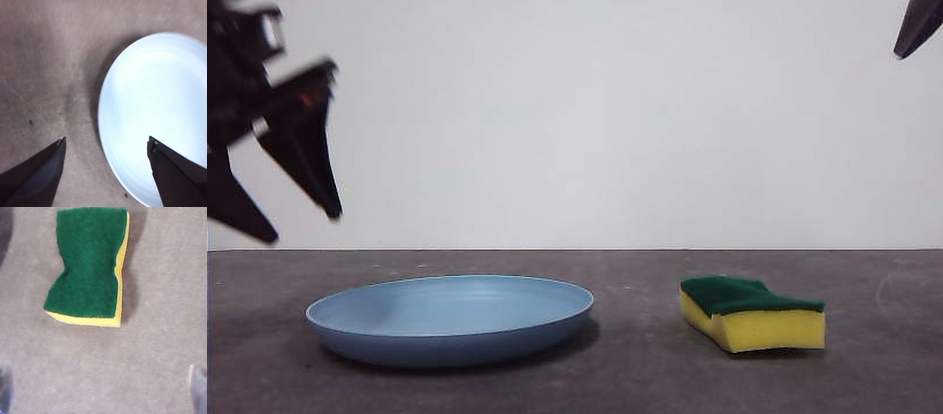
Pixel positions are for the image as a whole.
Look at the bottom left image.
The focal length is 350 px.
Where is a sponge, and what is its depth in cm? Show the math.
Pixel: (86, 261)
Edge pixels: (81, 324), (92, 207)
Apparent size = √((92 − 81)² + (324 − 207)²) = 118 px
Real size ≈ 10.4 cm
Distance from the camera = focal length × real size ÷ apparent size = 350 × 10.4 ÷ 118 = 30.8 cm
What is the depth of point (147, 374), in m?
0.301
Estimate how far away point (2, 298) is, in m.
0.363
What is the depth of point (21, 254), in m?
0.367
